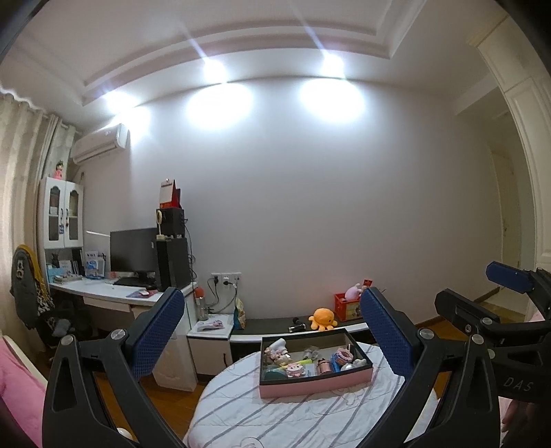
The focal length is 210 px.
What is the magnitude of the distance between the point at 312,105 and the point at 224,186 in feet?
3.522

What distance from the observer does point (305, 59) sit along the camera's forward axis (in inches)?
55.96

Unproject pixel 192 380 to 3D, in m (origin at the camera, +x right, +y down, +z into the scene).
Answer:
(-0.544, 1.081, 1.129)

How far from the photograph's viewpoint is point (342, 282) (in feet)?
5.278

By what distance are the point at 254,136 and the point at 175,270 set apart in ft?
3.975

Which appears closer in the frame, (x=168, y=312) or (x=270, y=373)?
(x=168, y=312)

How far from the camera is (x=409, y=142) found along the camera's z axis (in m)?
1.642

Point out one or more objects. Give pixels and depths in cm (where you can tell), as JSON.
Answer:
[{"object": "pink box", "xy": [314, 375], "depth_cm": 42.0}, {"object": "striped round table", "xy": [275, 413]}]

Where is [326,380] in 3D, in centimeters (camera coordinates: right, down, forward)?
(13.3, 35.9, 38.7)

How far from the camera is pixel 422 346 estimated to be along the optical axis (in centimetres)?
6.0

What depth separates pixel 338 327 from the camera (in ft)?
4.263

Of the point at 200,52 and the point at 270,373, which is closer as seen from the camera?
the point at 270,373

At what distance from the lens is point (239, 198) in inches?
64.48

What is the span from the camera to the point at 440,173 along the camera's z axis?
162.8 centimetres

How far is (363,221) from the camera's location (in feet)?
5.331

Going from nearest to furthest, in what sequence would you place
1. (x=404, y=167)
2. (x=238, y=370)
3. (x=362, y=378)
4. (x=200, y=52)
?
(x=362, y=378)
(x=238, y=370)
(x=200, y=52)
(x=404, y=167)

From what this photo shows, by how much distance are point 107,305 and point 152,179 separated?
3.706 ft

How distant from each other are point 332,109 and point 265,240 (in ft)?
4.311
